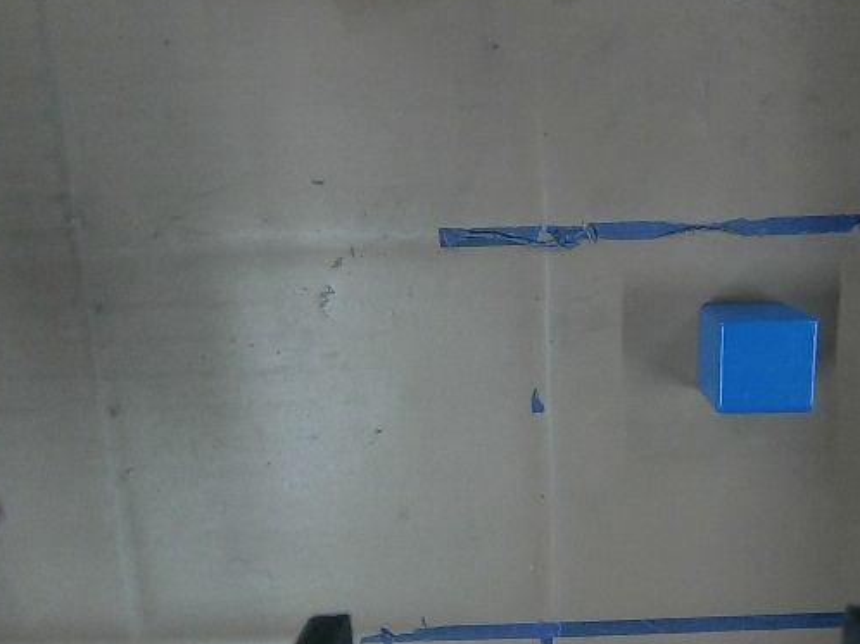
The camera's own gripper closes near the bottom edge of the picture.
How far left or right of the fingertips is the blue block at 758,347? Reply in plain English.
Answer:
Estimate: 100 mm right.
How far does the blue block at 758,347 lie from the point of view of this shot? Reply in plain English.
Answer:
About 401 mm from the camera.
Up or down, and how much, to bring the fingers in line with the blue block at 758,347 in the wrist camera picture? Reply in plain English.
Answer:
A correction of 27 mm up.
